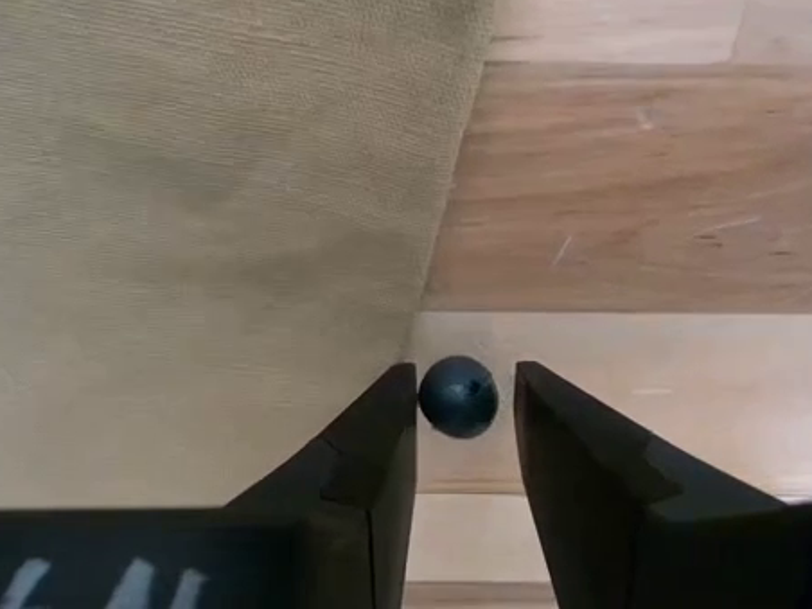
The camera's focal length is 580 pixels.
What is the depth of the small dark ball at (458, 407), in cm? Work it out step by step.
True size ≈ 1.5 cm
Endpoints: (458, 356), (458, 437)
Size in pixels = 437 − 356 = 81 px
Depth = focal length × true size ÷ size in pixels = 580 × 1.5 ÷ 81 = 10.7 cm
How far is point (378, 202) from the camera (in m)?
0.096
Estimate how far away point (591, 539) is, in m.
0.071
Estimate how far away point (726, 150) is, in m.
0.093
